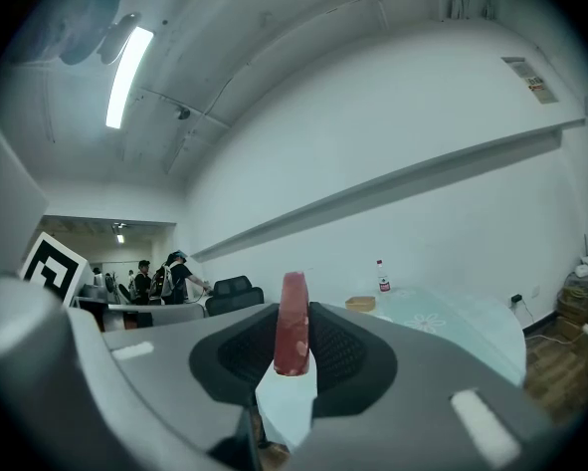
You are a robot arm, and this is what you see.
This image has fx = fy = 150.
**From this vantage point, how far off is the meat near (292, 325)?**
Around 3.7 in.

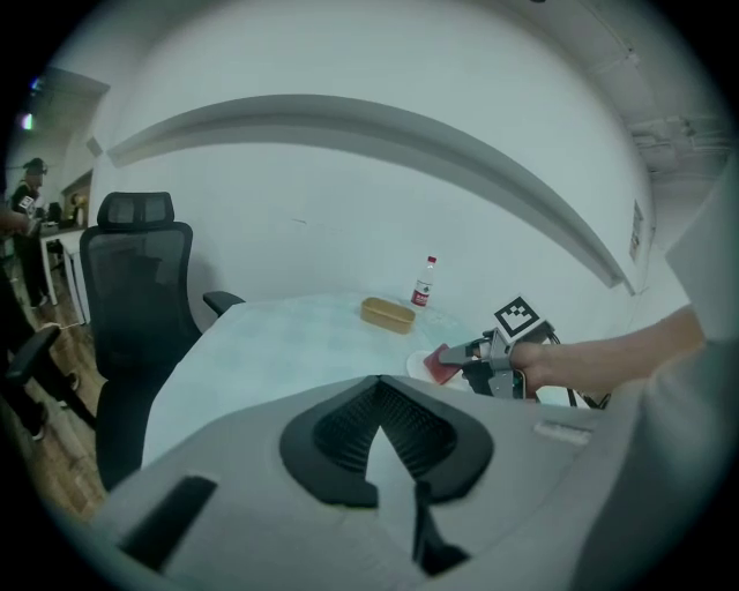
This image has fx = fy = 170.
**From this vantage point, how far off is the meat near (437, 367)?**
Around 12.5 in.

